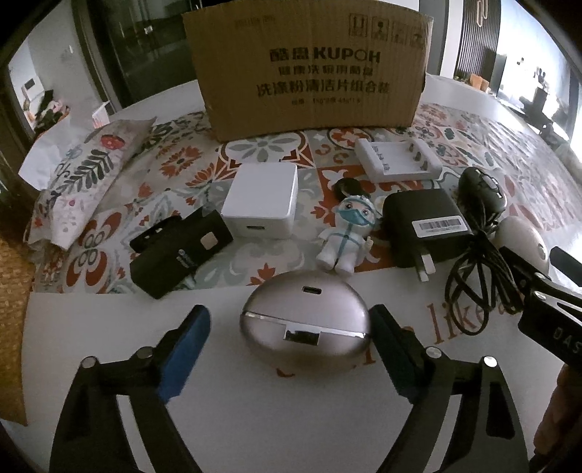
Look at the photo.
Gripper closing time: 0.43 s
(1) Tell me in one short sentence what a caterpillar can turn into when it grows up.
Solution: A caterpillar can turn into a butterfly or a moth.
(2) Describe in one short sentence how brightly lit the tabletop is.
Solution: The tabletop is well lit and easy to see.
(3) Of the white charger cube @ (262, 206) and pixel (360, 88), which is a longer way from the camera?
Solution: pixel (360, 88)
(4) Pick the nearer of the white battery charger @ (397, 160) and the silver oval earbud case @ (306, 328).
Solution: the silver oval earbud case
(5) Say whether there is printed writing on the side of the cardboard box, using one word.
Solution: Yes
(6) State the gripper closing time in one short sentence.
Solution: The gripper closing time is 0.43 s.
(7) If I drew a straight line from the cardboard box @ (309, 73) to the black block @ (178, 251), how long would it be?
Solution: 7.0 inches
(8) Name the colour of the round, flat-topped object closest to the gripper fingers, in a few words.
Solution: Pale pinkish beige
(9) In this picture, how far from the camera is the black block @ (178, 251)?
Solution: 4.7 inches
